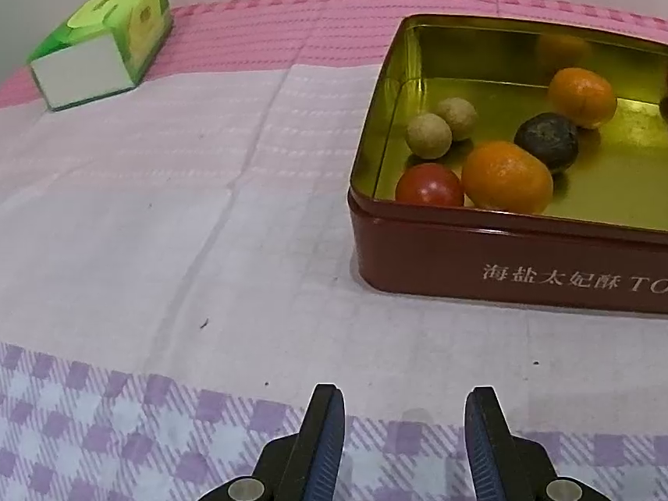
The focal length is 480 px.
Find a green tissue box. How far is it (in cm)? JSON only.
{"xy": [106, 46], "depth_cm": 29.9}
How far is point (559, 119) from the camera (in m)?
0.236
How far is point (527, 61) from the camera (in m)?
0.286
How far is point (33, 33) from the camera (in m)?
0.448
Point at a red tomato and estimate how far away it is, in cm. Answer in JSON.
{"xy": [431, 183], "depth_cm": 20.7}
